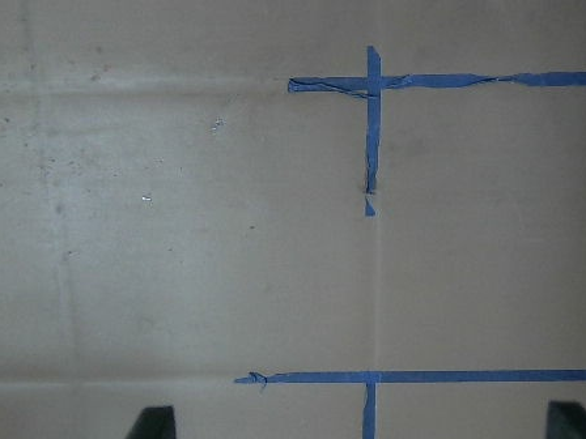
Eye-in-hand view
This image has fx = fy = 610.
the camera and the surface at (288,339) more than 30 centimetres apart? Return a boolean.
True
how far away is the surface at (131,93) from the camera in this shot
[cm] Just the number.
45.6
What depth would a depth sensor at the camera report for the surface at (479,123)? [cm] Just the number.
44.9
